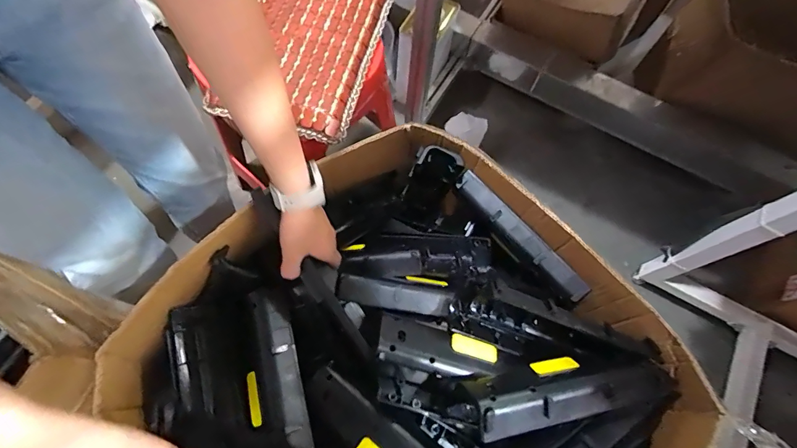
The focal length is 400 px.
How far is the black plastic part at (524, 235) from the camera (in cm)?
60.3
